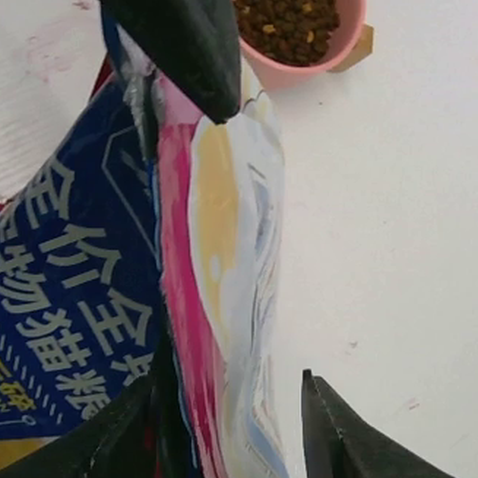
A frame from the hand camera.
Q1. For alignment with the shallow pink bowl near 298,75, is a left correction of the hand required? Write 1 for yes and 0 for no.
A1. 0

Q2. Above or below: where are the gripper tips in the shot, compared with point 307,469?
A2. above

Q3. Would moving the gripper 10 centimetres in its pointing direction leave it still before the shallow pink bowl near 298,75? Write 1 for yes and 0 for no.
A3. 1

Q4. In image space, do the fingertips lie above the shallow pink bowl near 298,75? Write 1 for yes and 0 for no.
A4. 0

